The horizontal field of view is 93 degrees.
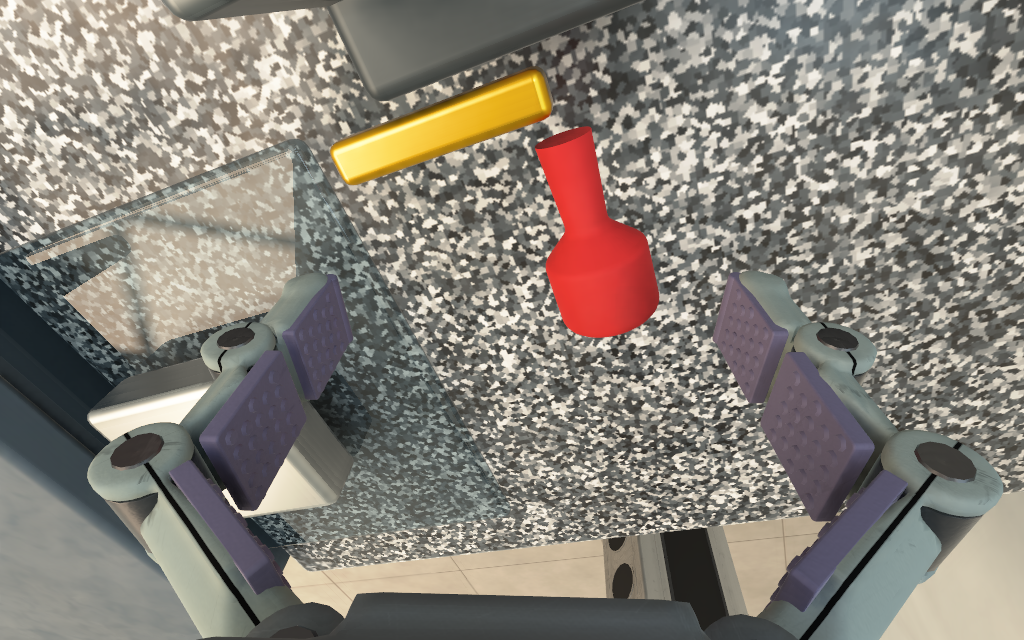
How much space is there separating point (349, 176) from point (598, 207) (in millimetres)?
67

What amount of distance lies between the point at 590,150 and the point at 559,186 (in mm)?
12

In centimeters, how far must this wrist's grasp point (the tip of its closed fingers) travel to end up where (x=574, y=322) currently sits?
1.4

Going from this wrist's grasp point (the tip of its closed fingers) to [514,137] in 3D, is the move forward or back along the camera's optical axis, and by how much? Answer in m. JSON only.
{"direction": "forward", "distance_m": 0.120}

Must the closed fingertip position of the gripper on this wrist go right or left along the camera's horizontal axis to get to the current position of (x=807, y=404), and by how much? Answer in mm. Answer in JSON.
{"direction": "right", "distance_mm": 53}

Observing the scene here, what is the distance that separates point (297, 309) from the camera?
120 mm

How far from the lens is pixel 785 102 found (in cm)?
23.9

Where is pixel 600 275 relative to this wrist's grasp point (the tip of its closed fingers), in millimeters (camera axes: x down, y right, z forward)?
(-7, 18, -11)

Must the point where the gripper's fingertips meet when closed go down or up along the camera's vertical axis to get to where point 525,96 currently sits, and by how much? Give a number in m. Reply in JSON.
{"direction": "up", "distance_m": 0.049}

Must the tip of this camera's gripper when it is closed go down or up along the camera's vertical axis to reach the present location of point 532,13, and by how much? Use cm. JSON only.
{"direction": "up", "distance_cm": 9.0}

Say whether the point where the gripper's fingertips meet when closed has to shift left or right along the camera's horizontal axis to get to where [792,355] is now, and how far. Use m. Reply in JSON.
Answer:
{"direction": "right", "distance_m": 0.053}

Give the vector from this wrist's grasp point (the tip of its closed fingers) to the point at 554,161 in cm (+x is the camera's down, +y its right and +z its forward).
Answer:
(-3.6, 0.6, -1.7)

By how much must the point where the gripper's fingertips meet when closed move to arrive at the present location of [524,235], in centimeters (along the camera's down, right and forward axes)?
(-4.6, 0.2, 15.1)

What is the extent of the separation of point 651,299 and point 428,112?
77 mm

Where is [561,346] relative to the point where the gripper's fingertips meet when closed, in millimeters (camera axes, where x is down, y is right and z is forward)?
(23, 29, 196)

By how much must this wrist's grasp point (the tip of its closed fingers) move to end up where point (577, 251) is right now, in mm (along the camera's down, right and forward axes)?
(-14, 13, -7)

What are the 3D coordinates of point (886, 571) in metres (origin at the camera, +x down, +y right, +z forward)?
(0.036, 0.053, 0.069)

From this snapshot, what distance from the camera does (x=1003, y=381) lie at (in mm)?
321

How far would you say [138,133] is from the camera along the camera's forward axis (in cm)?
27.6

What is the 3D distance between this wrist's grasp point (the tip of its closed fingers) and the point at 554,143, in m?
0.044
